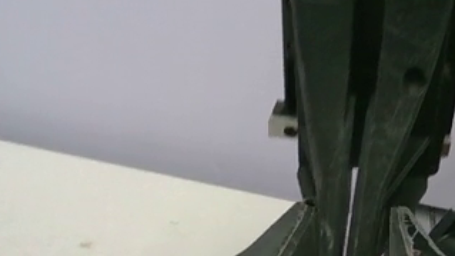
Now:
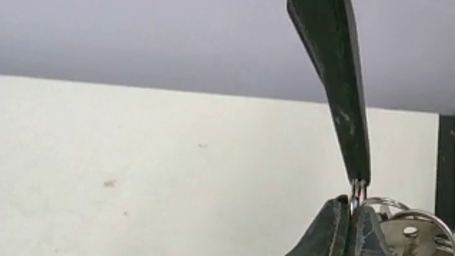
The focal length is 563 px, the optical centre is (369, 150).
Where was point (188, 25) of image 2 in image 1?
[171, 116]
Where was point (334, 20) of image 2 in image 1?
moved
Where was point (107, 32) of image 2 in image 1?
[93, 112]
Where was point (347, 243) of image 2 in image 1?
on the gripper
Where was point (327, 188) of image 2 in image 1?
out of view
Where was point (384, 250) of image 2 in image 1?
on the gripper
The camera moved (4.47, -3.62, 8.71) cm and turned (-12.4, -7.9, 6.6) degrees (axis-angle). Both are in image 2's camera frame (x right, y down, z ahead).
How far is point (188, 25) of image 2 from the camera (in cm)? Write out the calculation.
Same point in image 1: (171, 116)
Lens distortion: small
Corrected for the turn = (171, 116) rotated by (12.4, 7.9, -6.6) degrees = (240, 13)
Parallax in x = 240 - 188 = 52 px
Pixels from centre = 240 - 369 = -129 px
Depth = (focal length · move right - pixels from centre · move ahead) / parallax = (563 · 4.47 - (-129) · 8.71) / 52 = (2516.61 - (-1123.59)) / 52 = 3640.2 / 52 = 70.0 cm
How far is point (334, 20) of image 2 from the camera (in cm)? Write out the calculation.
Same point in image 1: it moved, so can't triangulate
Depth ≈ 15.1 cm
